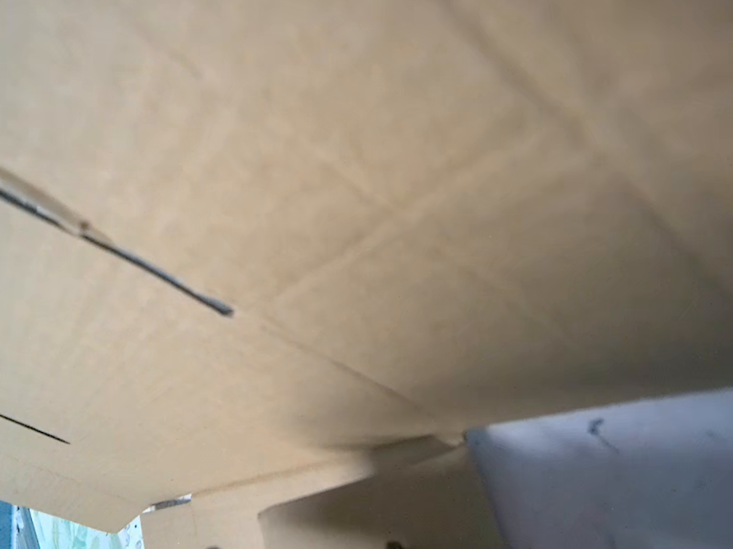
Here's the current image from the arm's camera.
Quick check: how far is the point at column 66, row 48 from the point at column 572, row 192? Measure in centimeters.

About 5.3 centimeters

How far does the point at column 10, row 264 sit from the point at column 716, row 471? Measure in centimeters.

About 12.2 centimeters

For the log: distance between the point at column 350, row 194 and the point at column 556, row 483? Measure in centimeters.

About 7.1 centimeters

